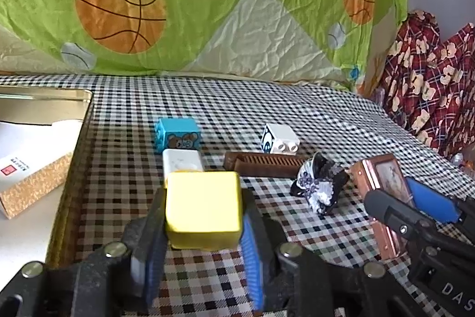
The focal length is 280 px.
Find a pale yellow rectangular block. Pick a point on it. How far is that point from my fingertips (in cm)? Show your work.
Where the fingertips would meet: at (202, 199), depth ≈ 13.1 cm
Pale yellow rectangular block: at (202, 202), depth ≈ 10.1 cm
Forward = object depth − fingertip depth = 10.1 − 13.1 = -3.0 cm
Right of the fingertips ≈ 0.0 cm
Down from the fingertips ≈ -0.7 cm
Total distance = √(forward² + right² + down²) = √((-3.0)² + 0.0² + (-0.7)²) = 3.1 cm
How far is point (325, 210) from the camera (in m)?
0.231
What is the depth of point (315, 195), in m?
0.233
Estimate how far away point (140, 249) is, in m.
0.078
